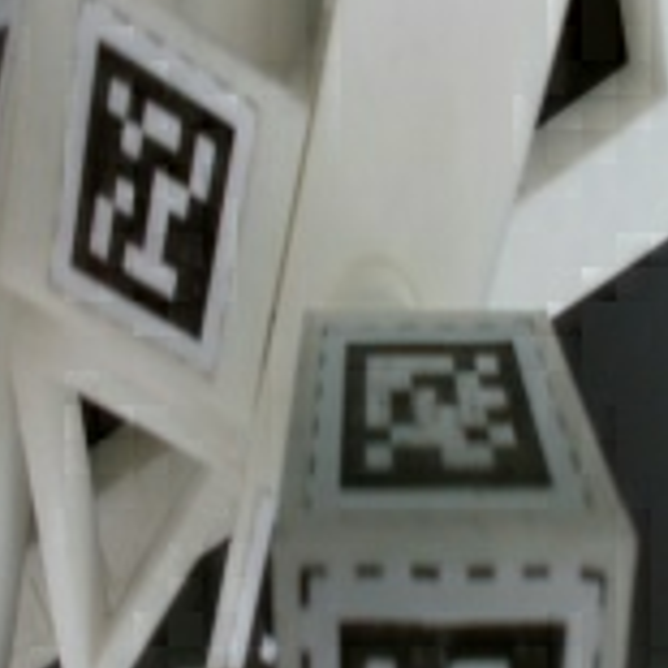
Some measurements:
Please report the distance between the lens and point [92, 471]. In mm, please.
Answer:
roughly 205 millimeters
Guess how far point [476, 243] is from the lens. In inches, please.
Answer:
roughly 4.1 inches
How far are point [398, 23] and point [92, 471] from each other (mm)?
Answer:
roughly 142 millimeters
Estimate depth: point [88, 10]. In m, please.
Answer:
roughly 0.100 meters
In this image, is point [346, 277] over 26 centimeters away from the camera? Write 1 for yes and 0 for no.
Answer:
0
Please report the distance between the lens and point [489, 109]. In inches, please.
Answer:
roughly 3.9 inches
